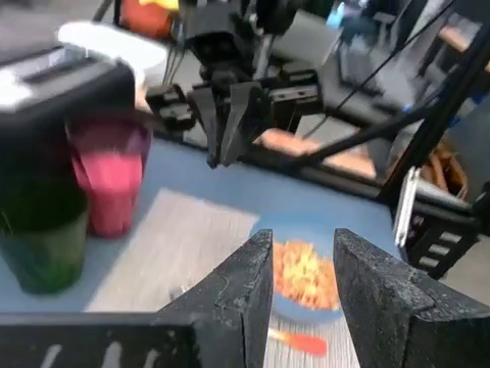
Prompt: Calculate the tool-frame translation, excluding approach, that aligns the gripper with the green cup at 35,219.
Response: 280 millimetres left, 101 millimetres down

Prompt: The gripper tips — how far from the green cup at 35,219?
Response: 375 millimetres

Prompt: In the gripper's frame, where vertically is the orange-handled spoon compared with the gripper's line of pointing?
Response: 261 millimetres down

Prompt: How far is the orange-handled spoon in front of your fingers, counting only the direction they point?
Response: 219 millimetres

